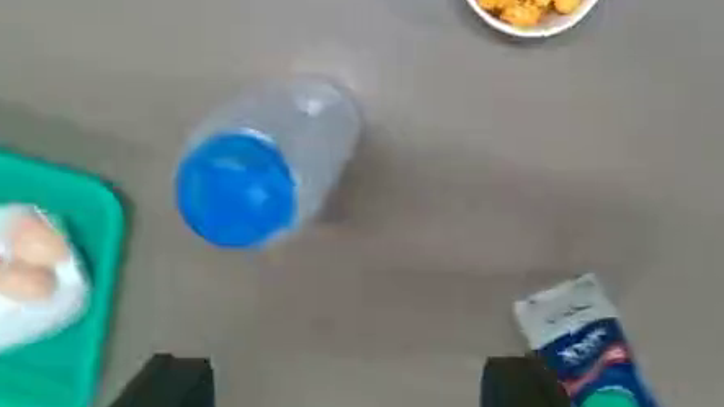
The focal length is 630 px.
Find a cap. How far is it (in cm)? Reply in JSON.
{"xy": [236, 188], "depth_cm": 33.6}
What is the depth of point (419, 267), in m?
0.60
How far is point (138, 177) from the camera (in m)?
0.60
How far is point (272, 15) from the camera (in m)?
0.56
